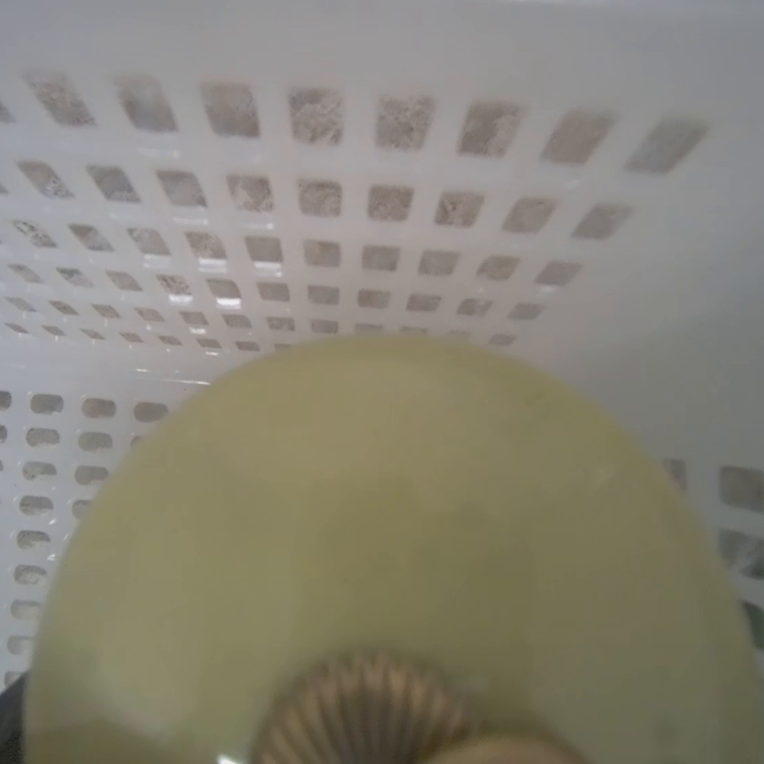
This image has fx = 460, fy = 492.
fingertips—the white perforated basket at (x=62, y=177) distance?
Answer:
About 9.1 centimetres from the white perforated basket at (x=62, y=177).
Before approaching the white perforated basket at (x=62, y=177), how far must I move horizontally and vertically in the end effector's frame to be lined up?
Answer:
The alignment correction needed for the white perforated basket at (x=62, y=177) in the gripper's own frame is 3.9 centimetres left and 8.2 centimetres up.
